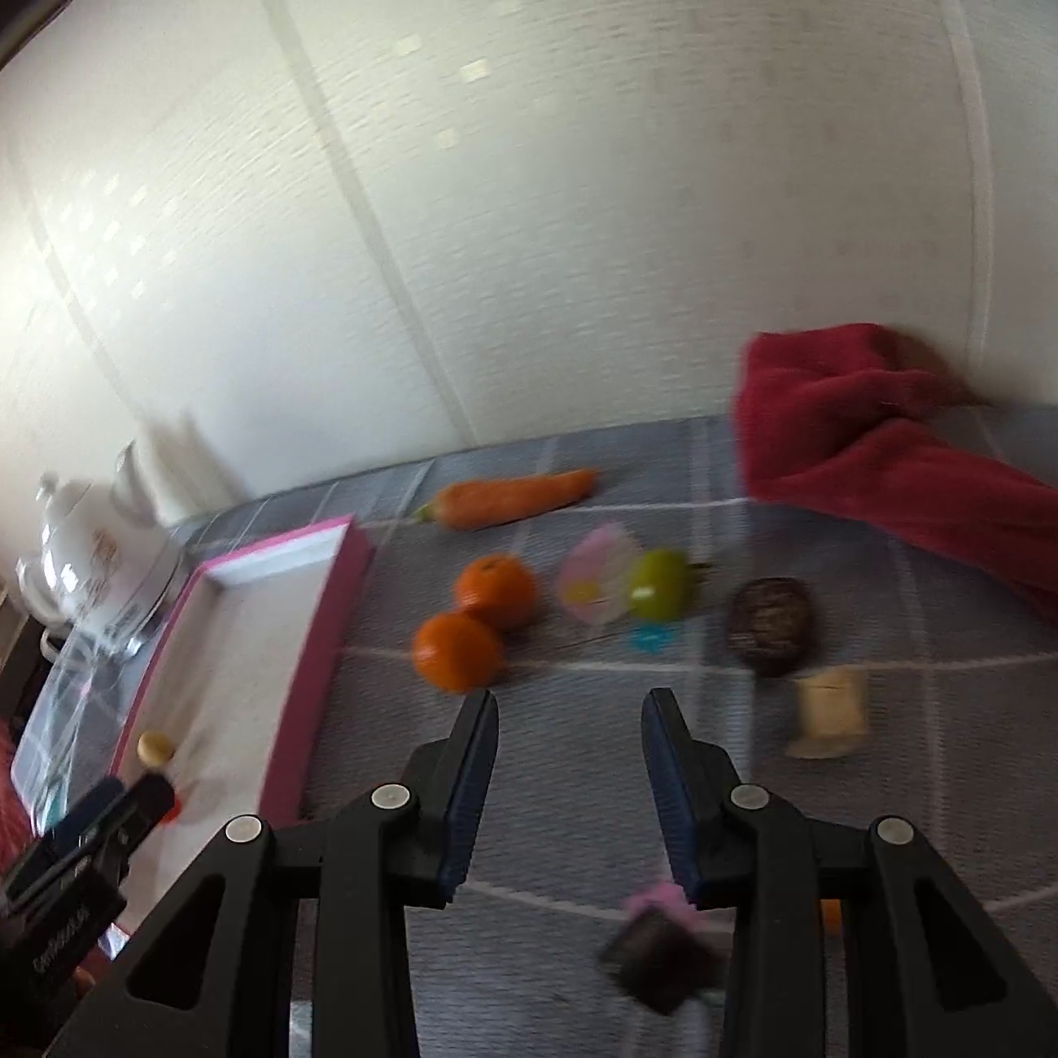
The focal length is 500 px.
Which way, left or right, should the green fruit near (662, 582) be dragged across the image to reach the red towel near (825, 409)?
right
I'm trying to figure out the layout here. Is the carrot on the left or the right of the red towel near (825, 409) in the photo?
left
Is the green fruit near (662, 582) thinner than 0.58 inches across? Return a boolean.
False
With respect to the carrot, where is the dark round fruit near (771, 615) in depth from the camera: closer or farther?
closer
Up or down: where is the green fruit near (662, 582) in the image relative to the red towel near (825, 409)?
down
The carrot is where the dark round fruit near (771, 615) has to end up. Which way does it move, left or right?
left
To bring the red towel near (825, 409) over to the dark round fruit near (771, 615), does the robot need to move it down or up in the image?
down
